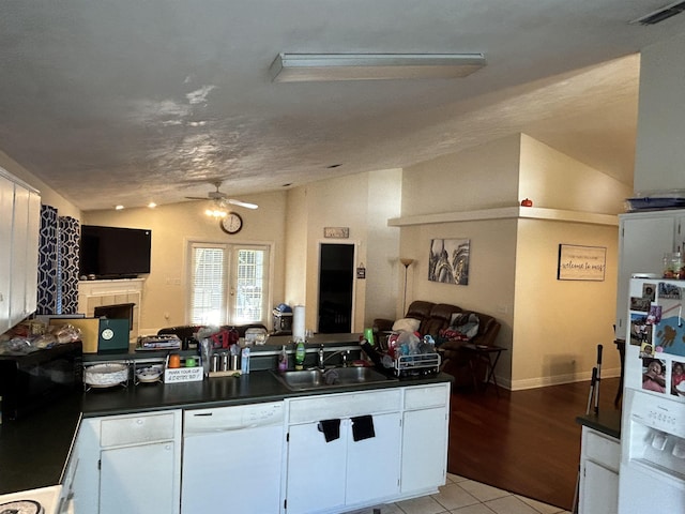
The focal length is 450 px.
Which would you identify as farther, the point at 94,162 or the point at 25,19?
the point at 94,162

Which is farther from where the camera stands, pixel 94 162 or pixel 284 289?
pixel 284 289

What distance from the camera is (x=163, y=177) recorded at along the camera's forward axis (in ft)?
16.7

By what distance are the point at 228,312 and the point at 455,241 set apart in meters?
5.10

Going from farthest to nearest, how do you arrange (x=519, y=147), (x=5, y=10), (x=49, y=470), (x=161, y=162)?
(x=519, y=147), (x=161, y=162), (x=49, y=470), (x=5, y=10)

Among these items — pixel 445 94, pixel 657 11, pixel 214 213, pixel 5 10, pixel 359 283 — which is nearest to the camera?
pixel 5 10

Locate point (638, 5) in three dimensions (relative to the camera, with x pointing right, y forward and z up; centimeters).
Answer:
(144, 219, 122)

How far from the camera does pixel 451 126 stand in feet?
16.4

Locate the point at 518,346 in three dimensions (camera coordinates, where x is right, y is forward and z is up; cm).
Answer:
(243, 624, -123)

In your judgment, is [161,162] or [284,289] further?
[284,289]

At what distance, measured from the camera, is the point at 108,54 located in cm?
168

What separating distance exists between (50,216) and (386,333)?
3065mm

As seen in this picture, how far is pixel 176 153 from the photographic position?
151 inches

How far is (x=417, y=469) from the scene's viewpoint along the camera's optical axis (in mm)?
3096

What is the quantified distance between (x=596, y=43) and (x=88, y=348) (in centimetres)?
368

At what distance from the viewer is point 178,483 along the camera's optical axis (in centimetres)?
245

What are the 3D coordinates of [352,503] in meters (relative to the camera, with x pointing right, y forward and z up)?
(0.07, 2.90, -1.59)

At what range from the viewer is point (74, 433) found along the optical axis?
2.08 meters

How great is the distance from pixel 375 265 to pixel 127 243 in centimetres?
460

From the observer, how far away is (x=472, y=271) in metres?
7.04

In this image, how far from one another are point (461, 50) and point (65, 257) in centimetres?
462

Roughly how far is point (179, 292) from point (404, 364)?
720 cm

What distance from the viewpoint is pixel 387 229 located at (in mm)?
9102
